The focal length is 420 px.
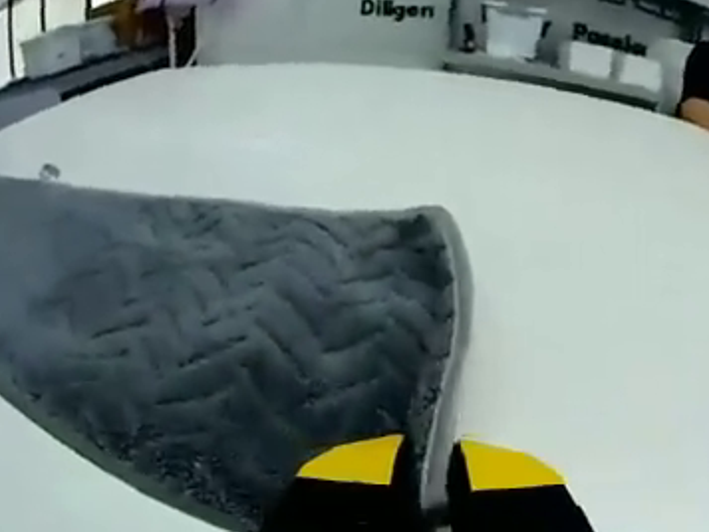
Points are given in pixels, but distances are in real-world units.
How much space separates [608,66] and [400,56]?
1.278m

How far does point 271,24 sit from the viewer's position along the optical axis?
2387 mm

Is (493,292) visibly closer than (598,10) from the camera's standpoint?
Yes

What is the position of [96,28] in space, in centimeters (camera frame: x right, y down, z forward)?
(-172.7, -145.0, 199.2)

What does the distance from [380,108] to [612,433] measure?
1.584 feet

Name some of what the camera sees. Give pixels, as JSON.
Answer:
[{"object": "towel", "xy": [157, 300]}]

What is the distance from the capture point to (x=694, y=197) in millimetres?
315

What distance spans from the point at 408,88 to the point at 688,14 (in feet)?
8.118

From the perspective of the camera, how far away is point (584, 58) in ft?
5.368

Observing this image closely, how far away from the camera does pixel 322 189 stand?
300 millimetres

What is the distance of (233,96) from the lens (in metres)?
0.613

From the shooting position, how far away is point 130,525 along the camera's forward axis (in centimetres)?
10.1

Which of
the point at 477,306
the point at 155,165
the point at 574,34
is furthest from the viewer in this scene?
the point at 574,34

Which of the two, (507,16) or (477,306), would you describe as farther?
(507,16)

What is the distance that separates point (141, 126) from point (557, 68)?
1851mm

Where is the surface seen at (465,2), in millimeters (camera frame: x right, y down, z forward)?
(603, -1557, 2063)

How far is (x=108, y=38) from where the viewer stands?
2157 mm

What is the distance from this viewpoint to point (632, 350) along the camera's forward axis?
0.159 metres
